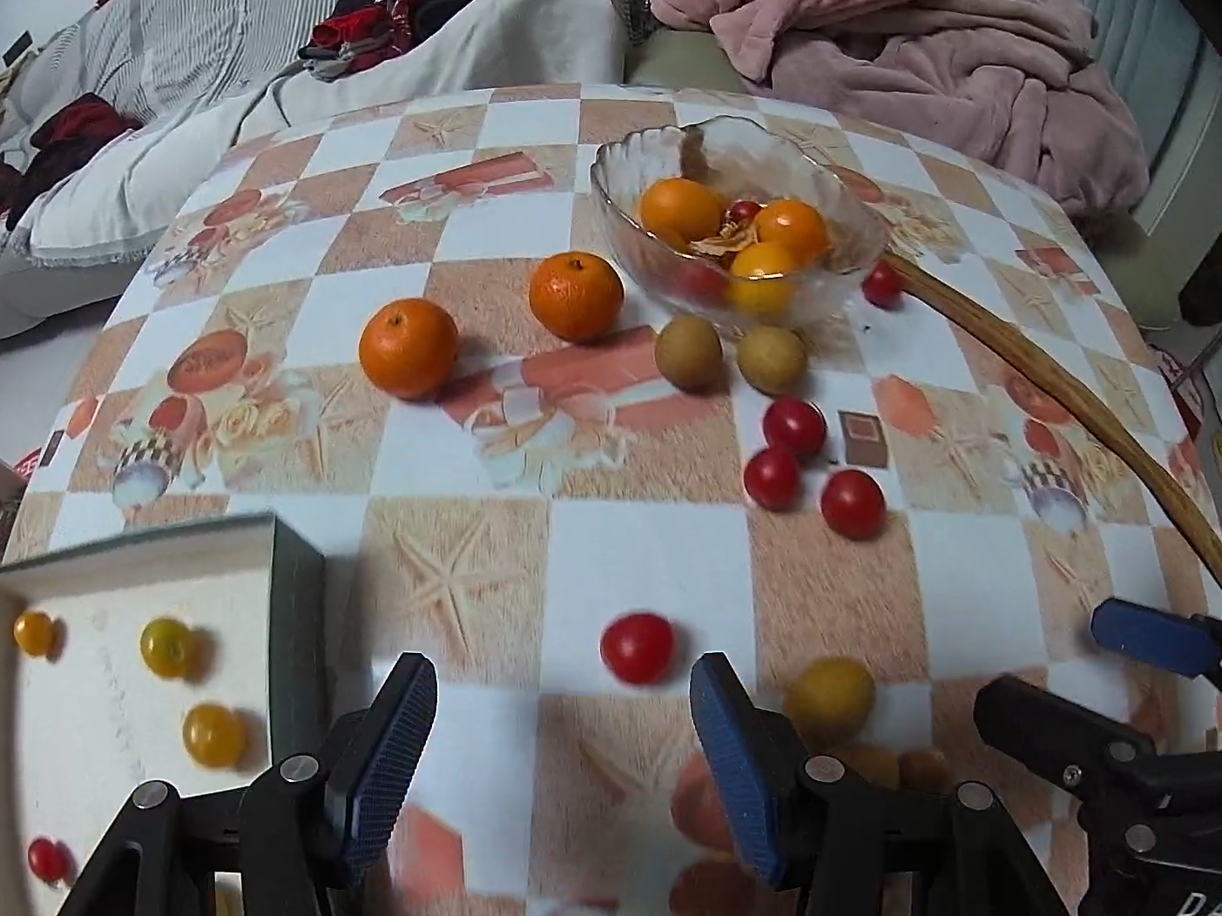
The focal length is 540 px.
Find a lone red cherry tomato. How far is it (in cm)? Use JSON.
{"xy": [637, 646], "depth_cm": 14.2}
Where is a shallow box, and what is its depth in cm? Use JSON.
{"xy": [123, 714], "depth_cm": 14.6}
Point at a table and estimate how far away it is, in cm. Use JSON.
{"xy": [645, 557], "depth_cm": 17.0}
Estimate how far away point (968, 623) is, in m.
0.15
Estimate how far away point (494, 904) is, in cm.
12.8
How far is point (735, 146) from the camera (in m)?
0.21
